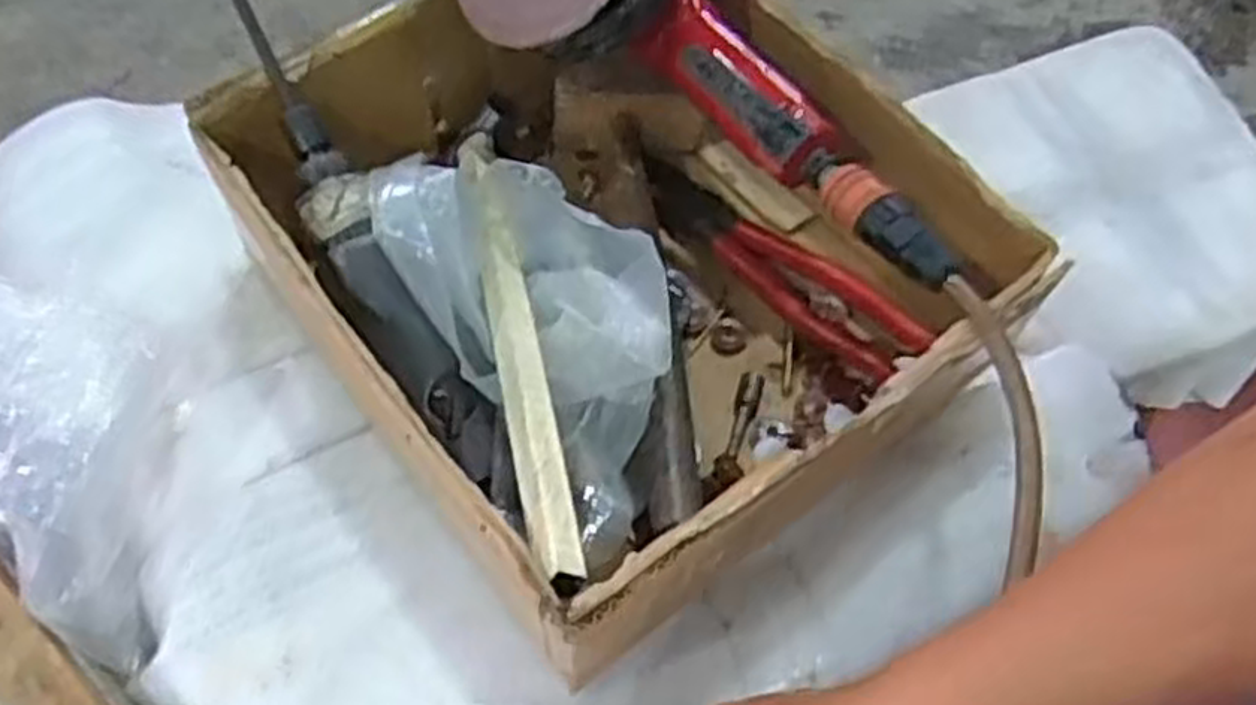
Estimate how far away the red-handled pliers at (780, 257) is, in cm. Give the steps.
Opposite edges: (647, 160), (919, 353)
Real span across the view ~ 18.2 cm
Apparent span = sqrt((919 - 647)**2 + (353 - 160)**2) = 334 px
Focal length ~ 1110 px
Distance from the camera = focal length * real span / apparent span = 1110 * 18.2 / 334 = 60.5 cm
